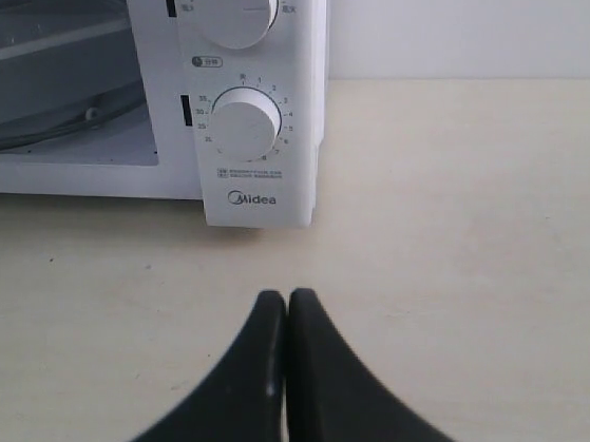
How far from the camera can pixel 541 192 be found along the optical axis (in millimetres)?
452

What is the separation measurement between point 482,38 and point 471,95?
0.229 ft

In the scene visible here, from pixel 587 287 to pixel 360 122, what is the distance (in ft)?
0.921

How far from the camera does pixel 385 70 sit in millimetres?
644

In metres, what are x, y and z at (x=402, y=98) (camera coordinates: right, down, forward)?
(0.127, -0.144, 0.606)

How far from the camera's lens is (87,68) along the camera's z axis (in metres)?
0.454

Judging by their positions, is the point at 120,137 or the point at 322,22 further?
the point at 120,137

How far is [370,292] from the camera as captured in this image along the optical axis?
36.3 centimetres

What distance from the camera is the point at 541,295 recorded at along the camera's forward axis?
1.174 ft

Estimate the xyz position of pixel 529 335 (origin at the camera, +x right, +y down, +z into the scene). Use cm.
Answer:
(14.5, 7.1, 33.2)

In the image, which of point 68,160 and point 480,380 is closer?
point 480,380

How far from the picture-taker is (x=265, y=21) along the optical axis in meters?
0.278

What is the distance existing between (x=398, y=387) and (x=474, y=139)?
0.309 m

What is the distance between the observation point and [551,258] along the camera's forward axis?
38.6 centimetres

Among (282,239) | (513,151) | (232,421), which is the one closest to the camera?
(232,421)

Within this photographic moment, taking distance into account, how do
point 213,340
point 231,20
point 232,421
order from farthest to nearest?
point 213,340
point 231,20
point 232,421

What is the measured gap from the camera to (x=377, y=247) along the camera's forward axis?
1.313 feet

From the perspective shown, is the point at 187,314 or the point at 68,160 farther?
the point at 68,160

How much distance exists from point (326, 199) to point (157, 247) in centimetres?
14.6

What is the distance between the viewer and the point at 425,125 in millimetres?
553

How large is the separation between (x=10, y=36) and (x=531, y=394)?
0.474 metres

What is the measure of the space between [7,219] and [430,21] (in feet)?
1.603

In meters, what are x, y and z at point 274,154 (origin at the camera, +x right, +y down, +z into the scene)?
(-0.014, -0.045, 0.349)
